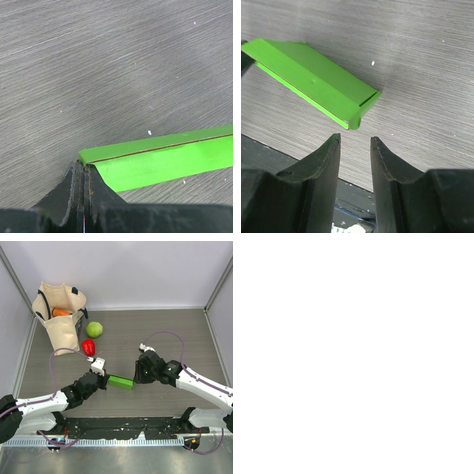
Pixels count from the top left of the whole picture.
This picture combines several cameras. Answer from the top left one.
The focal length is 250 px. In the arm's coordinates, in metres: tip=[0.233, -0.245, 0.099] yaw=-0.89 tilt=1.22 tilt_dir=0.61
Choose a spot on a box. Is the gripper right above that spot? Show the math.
Box: at (169, 159)
Spot straight below the gripper: (68, 189)
Gap right in the picture ≈ 0.060 m
Gap up in the picture ≈ 0.011 m
Picture right, in the arm's axes = (cos(yaw), sin(yaw)) = (cos(-0.89), sin(-0.89)) = (0.629, -0.777)
Picture up, in the arm's axes = (-sin(yaw), cos(yaw)) = (0.777, 0.629)
Move = gap right · picture right + gap up · picture up = 0.060 · (0.629, -0.777) + 0.011 · (0.777, 0.629) = (0.046, -0.040) m
New position = tip + move = (0.233, -0.245) + (0.046, -0.040) = (0.279, -0.285) m
Length of the move = √(0.046² + (-0.040)²) = 0.061 m
Lined up (within 0.02 m)? 0.061 ≥ 0.02, so no
